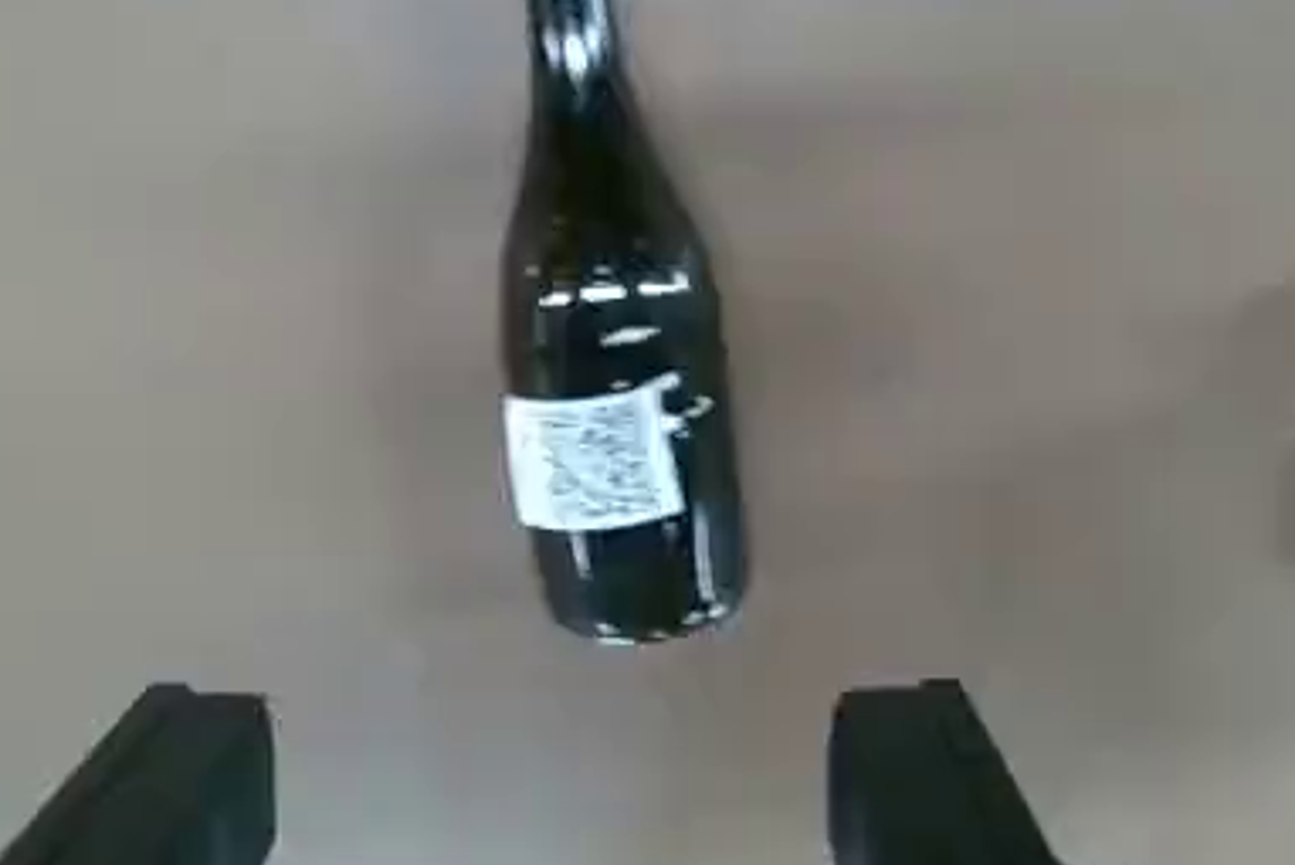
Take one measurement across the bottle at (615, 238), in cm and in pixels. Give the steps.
True size ≈ 7.3 cm
Endpoints: (502, 251), (694, 230)
Size in pixels = sqrt((694 - 502)^2 + (251 - 230)^2) = 193 px
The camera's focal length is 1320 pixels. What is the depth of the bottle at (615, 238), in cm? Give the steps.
Distance from the camera = focal length * true size / size in pixels = 1320 * 7.3 / 193 = 49.9 cm
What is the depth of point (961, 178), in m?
0.535
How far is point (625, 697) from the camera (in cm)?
59.5
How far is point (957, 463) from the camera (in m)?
0.569
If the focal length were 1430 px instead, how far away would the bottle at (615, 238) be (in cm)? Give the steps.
Distance from the camera = focal length * true size / size in pixels = 1430 * 7.3 / 193 = 54.1 cm
